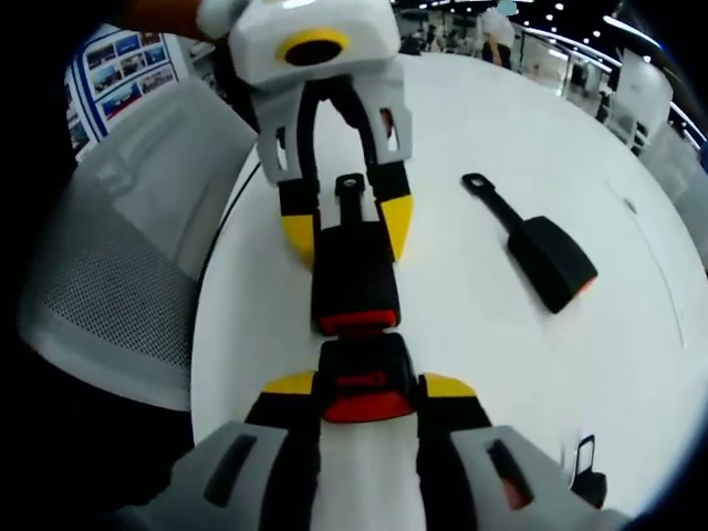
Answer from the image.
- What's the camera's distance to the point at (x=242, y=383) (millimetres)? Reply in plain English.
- In this image, the depth of the point at (x=242, y=383) is roughly 135 mm.
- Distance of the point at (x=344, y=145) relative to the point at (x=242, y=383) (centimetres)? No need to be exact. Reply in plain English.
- From the point at (x=242, y=383) to the point at (x=344, y=145) it is 29 cm.
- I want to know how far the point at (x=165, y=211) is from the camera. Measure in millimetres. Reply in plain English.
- The point at (x=165, y=211) appears at a camera distance of 232 mm.
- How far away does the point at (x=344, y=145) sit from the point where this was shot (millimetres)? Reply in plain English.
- The range from the camera to the point at (x=344, y=145) is 273 mm.
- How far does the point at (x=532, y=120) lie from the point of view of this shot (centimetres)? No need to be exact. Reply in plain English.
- The point at (x=532, y=120) sits 31 cm from the camera.
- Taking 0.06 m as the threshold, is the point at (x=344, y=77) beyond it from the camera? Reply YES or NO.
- YES
